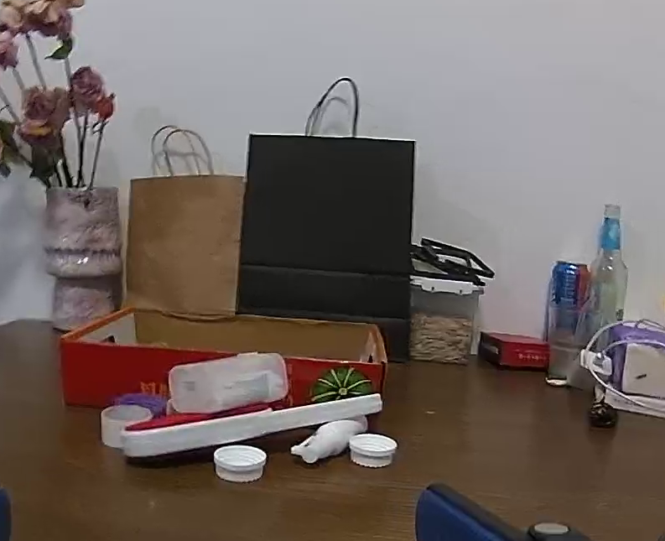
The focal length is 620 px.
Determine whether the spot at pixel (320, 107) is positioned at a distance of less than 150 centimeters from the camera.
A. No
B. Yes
B
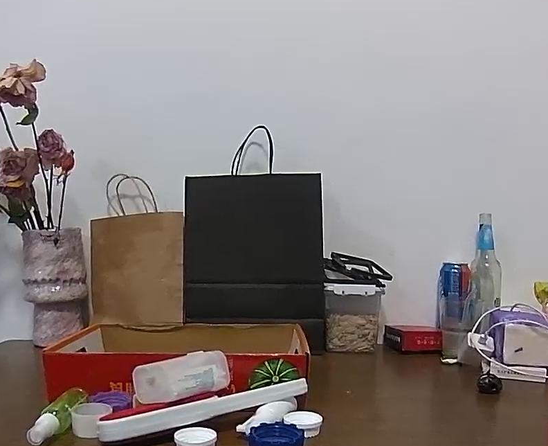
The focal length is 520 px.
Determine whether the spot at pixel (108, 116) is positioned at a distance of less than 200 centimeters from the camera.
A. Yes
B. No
A
